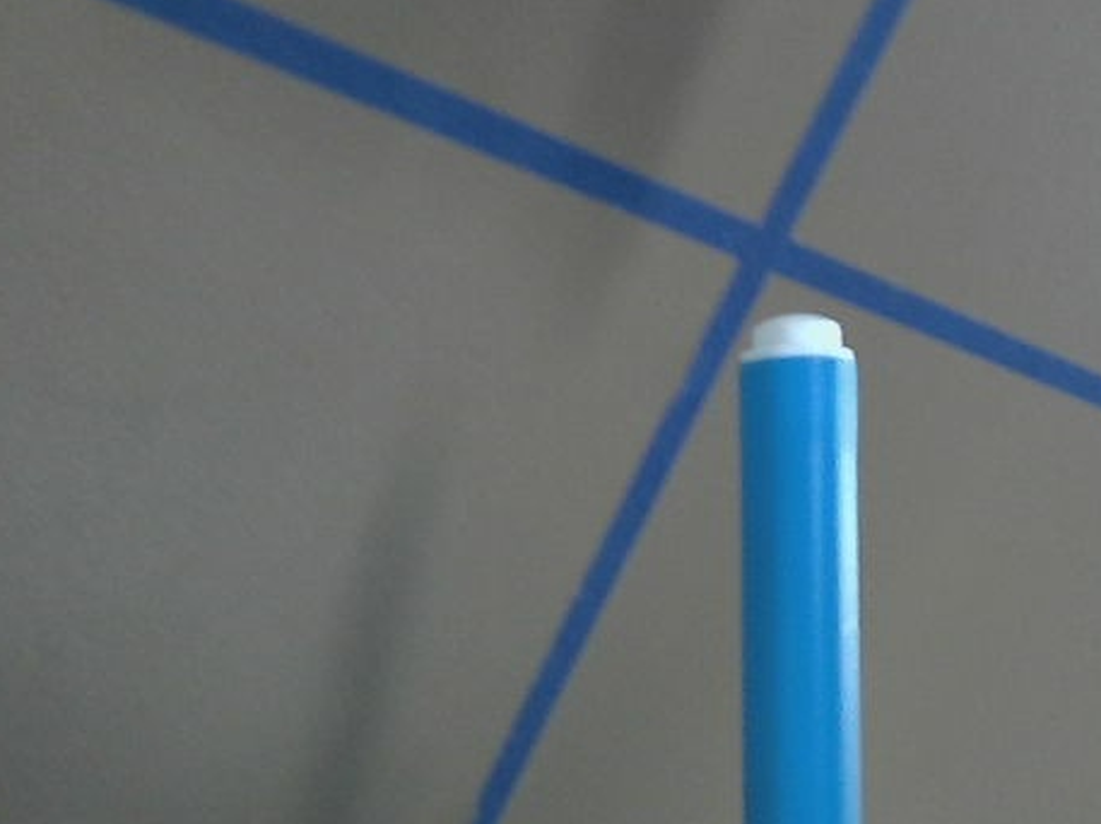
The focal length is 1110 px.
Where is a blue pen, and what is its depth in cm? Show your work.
Position in the image: (796, 367)
Endpoints: (743, 668), (858, 666)
Size in pixels = √((858 − 743)² + (668 − 666)²) = 115 px
True size ≈ 1.4 cm
Distance = focal length × true size ÷ size in pixels = 1110 × 1.4 ÷ 115 = 13.5 cm
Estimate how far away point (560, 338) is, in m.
0.277
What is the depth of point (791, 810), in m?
0.130
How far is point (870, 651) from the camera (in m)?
0.369
